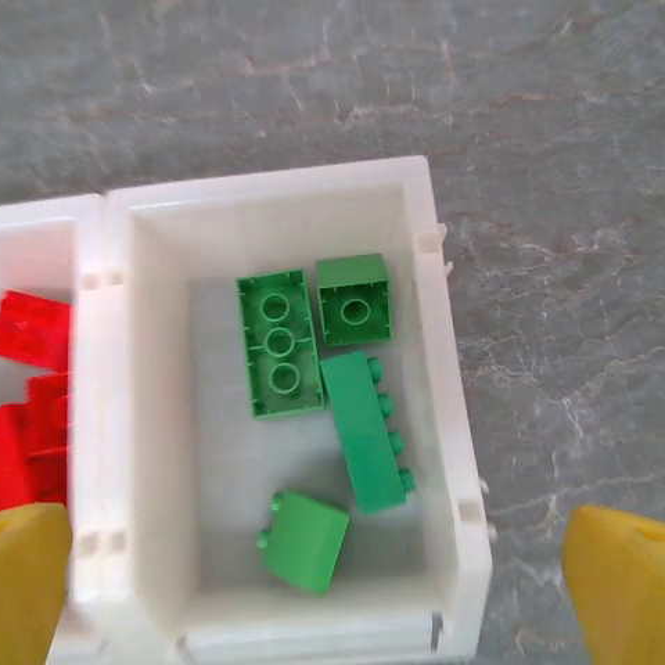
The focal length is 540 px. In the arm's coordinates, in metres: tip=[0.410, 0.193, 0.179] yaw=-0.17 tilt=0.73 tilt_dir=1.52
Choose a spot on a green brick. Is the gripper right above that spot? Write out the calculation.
Green brick: at (353, 283)
Going straight down, the gripper lands at: (351, 502)
Gap right in the picture ≈ 0.003 m
Gap up in the picture ≈ 0.091 m
Picture right, in the arm's axes = (cos(yaw), sin(yaw)) = (cos(-0.17), sin(-0.17)) = (0.986, -0.169)
Picture up, in the arm's axes = (-sin(yaw), cos(yaw)) = (0.169, 0.986)
Move = gap right × picture right + gap up × picture up = 0.003 × (0.986, -0.169) + 0.091 × (0.169, 0.986) = (0.018, 0.089) m
New position = tip + move = (0.410, 0.193) + (0.018, 0.089) = (0.428, 0.282) m
Length of the move = √(0.018² + 0.089²) = 0.091 m
Lined up (within 0.02 m)? 0.091 ≥ 0.02, so no
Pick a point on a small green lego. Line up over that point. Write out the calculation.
Small green lego: at (301, 546)
Going straight down, the gripper lands at: (351, 502)
Gap right in the picture ≈ -0.019 m
Gap up in the picture ≈ -0.017 m
Picture right, in the arm's axes = (cos(yaw), sin(yaw)) = (cos(-0.17), sin(-0.17)) = (0.986, -0.169)
Picture up, in the arm's axes = (-sin(yaw), cos(yaw)) = (0.169, 0.986)
Move = gap right × picture right + gap up × picture up = -0.019 × (0.986, -0.169) + (-0.017) × (0.169, 0.986) = (-0.022, -0.014) m
New position = tip + move = (0.410, 0.193) + (-0.022, -0.014) = (0.388, 0.179) m
Length of the move = √((-0.022)² + (-0.014)²) = 0.026 m
Lined up before moving (within 0.02 m)? 0.026 ≥ 0.02, so no
